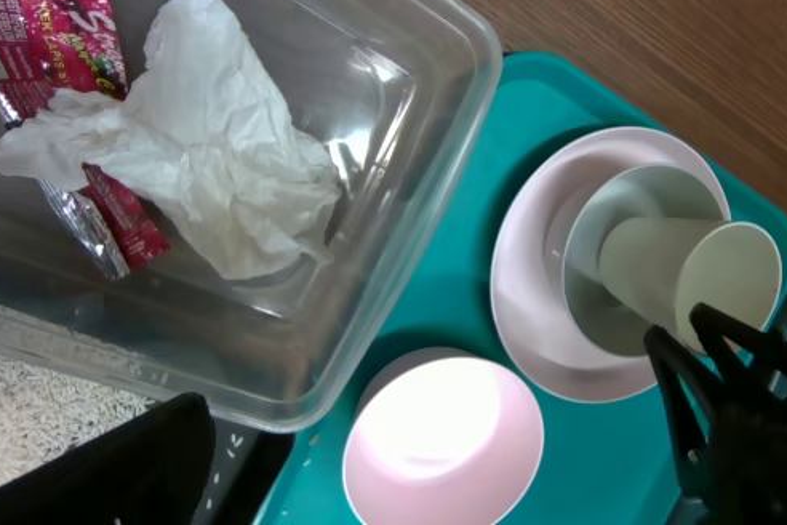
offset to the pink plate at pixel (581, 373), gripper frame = right: 82 mm / down: 173 mm / forward: 215 mm
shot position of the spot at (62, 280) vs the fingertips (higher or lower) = higher
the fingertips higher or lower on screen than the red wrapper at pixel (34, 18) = lower
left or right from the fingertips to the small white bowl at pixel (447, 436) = left
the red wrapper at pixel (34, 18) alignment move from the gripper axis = left: 183 mm / up: 60 mm
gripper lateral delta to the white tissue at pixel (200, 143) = left: 122 mm
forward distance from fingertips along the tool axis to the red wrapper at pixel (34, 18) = 167 mm
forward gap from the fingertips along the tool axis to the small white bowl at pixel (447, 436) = 177 mm
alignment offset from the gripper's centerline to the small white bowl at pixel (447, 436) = left: 11 mm / down: 193 mm
